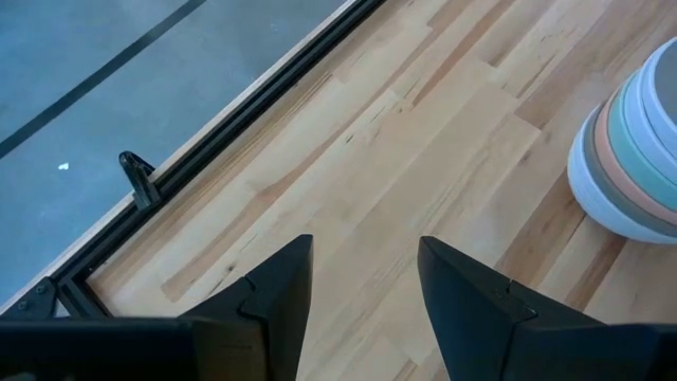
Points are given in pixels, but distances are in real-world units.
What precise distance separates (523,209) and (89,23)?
2197 mm

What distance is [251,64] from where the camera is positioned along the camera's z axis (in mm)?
1584

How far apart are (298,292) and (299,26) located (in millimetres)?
1784

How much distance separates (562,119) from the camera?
41.0 centimetres

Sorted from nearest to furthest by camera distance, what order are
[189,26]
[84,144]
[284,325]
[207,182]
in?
[284,325], [207,182], [84,144], [189,26]

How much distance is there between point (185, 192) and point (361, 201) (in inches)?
8.08

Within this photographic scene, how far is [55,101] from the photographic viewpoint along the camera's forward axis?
5.162ft

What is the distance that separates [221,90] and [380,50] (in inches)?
49.67

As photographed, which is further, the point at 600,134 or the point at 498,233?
the point at 498,233

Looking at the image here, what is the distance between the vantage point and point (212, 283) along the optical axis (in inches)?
14.22

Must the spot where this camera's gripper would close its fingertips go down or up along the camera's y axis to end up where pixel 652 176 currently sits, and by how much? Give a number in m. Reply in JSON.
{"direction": "up", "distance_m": 0.032}

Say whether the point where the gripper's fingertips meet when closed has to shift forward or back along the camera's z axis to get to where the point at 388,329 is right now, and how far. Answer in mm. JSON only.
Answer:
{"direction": "forward", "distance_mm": 226}

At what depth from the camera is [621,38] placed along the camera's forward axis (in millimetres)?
449

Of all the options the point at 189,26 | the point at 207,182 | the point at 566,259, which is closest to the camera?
the point at 566,259

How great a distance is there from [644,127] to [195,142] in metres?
0.428

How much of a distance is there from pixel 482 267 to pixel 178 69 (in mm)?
1815

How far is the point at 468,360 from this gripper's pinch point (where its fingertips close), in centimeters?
4.3

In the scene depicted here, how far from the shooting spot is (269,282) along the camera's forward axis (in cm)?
7.3

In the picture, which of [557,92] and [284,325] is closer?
[284,325]

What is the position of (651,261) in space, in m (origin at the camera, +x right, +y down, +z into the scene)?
(0.317, 0.070, 0.346)

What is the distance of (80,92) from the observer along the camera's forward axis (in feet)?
5.191

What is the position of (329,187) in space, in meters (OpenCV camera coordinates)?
(-0.013, -0.006, 0.393)

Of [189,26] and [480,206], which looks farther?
[189,26]

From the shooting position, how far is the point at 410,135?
41.1 cm

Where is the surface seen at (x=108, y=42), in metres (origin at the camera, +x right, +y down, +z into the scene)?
(-1.152, -0.746, 1.680)

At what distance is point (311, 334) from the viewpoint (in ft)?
1.110

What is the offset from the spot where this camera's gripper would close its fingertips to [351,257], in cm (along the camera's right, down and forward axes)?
(0.1, 4.9, 25.4)
